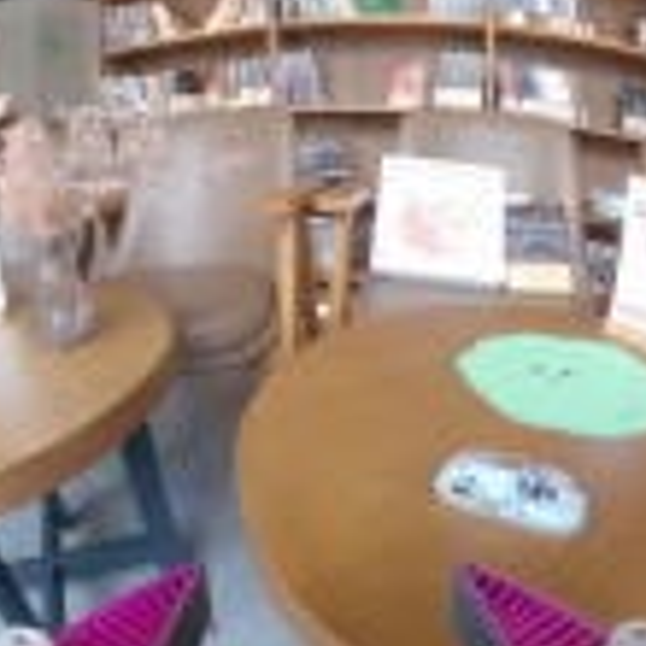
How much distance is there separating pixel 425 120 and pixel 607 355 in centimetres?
86.6

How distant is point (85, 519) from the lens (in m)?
1.044

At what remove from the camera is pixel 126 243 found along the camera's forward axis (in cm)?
132.9

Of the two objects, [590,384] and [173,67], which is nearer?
[590,384]

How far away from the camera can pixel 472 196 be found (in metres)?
1.141

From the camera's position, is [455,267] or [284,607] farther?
[455,267]

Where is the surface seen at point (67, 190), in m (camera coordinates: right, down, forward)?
(-0.296, -0.160, 0.534)

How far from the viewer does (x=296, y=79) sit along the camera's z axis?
200.3 cm

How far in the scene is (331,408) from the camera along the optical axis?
1.577ft

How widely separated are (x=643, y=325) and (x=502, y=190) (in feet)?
2.030

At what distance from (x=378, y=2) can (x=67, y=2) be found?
226.00 inches

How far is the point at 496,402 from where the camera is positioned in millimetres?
480

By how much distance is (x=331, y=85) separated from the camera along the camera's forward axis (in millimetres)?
2199

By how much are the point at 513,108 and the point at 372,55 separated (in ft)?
2.277

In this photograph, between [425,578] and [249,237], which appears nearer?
[425,578]

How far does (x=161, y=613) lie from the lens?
11.3 centimetres

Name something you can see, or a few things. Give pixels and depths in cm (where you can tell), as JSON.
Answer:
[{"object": "round wooden table", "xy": [414, 513], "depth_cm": 34.8}, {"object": "glass vase", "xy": [55, 284]}, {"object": "mouse", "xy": [513, 490], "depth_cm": 34.1}, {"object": "round green mat", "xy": [560, 378], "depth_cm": 51.8}]

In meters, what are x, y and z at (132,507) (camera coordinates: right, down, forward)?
(-0.448, 0.420, 1.084)
